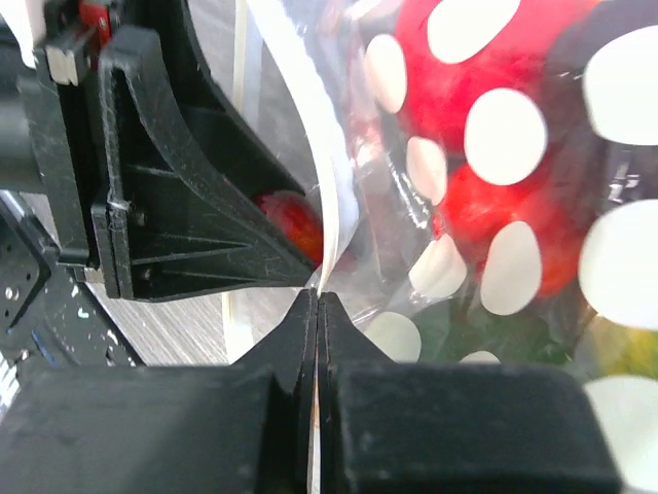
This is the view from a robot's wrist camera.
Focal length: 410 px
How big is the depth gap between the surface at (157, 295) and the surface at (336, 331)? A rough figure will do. about 0.07 meters
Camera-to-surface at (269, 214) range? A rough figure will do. about 0.19 meters
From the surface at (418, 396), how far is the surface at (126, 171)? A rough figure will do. about 0.12 meters
